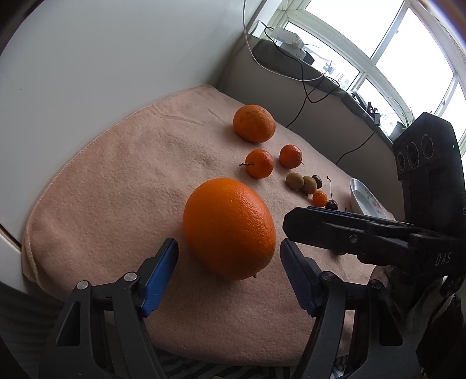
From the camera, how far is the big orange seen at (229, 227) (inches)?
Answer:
~3.9 in
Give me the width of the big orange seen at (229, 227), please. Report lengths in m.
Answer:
~0.069 m
